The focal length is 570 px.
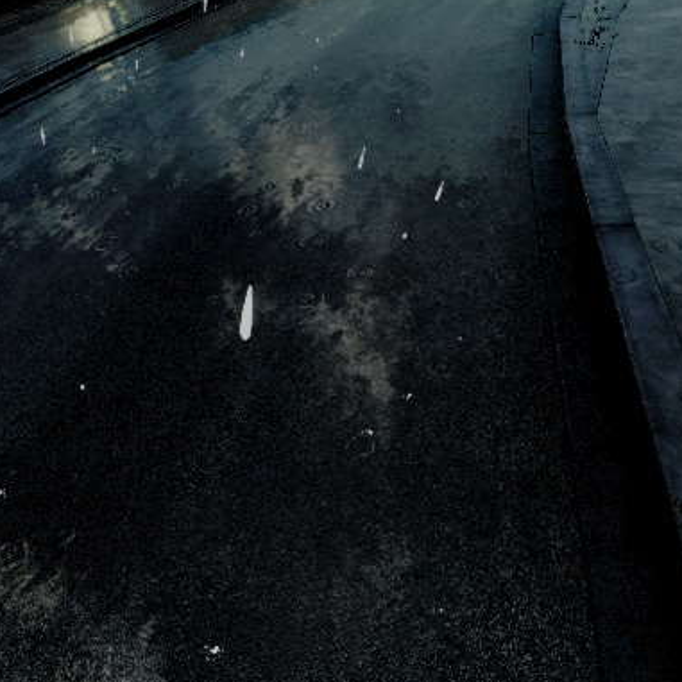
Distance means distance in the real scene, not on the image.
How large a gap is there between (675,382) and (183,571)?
10.4 feet

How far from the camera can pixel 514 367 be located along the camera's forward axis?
4.22m

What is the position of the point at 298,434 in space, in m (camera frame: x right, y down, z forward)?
(-0.31, 0.67, 4.02)

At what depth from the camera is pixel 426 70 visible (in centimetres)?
993

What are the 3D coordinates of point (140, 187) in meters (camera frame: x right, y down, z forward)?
(-2.75, -2.08, 7.98)

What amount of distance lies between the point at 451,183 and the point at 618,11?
5.75 m

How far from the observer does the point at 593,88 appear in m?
7.39

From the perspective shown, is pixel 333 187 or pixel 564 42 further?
pixel 564 42

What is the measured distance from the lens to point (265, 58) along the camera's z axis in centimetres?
1223

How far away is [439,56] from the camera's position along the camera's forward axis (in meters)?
10.4

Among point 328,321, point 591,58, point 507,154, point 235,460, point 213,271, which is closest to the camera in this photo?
point 235,460

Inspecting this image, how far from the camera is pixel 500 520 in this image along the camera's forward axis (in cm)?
327

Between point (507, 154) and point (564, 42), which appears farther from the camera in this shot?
point (564, 42)

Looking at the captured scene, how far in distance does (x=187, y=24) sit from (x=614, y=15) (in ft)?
37.8

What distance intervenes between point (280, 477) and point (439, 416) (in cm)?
117

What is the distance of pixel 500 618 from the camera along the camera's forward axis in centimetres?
284

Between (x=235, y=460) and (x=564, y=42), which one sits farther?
(x=564, y=42)

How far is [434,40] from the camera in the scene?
11.3 meters

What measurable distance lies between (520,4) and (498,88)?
4926mm

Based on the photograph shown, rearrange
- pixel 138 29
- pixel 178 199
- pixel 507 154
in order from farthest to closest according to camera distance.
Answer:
pixel 138 29
pixel 178 199
pixel 507 154

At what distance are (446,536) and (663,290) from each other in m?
2.48

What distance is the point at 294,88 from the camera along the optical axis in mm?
10320

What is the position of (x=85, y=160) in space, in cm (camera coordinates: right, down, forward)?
(-403, -281, 918)
